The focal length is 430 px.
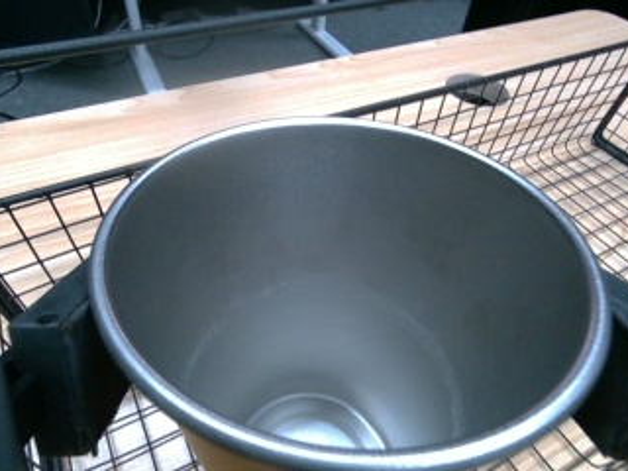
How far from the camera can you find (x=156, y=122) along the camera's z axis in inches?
11.16

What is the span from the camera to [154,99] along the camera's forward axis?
30.2cm

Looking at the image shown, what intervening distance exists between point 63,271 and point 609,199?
0.309m

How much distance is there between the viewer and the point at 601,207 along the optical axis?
0.867ft

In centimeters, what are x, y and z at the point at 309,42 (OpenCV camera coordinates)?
(-2.3, -79.6, 175.4)

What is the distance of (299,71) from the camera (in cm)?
34.3

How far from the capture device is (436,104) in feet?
1.083

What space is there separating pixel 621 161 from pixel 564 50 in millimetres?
168

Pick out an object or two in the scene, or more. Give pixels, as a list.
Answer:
- steel cup [348, 295]

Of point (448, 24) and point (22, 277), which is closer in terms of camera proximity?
point (22, 277)

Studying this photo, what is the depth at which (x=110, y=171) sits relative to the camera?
5.52 inches

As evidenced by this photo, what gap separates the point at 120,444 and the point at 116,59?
5.608 feet

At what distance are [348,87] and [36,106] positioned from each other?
54.73 inches

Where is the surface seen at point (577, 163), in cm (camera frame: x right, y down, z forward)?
(17.3, -4.7, 29.2)

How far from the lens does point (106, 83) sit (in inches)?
56.49

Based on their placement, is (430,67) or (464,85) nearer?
(464,85)

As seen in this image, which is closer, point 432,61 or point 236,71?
point 432,61

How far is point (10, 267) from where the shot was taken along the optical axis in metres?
0.197
